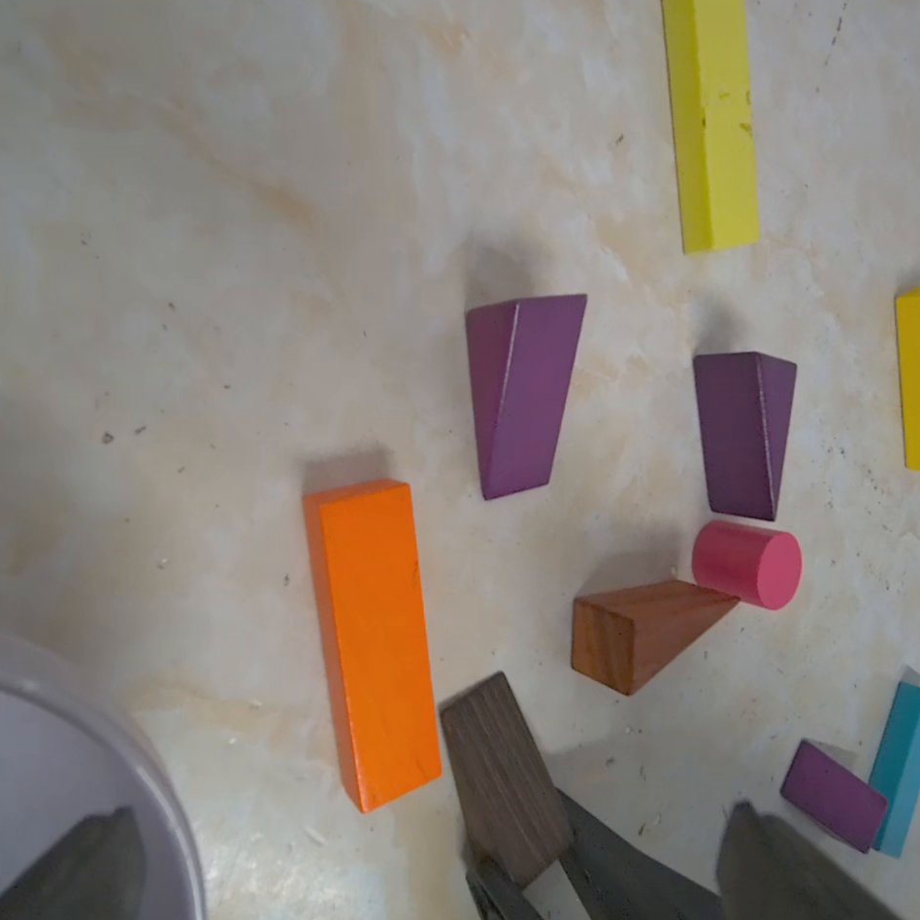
I need the length of the orange bar.
A) 14.3 cm
B) 5.8 cm
C) 9.1 cm
D) 22.5 cm
=> C
What's the minimum gripper opening that fits around the orange bar? [cm]
=> 3.1 cm
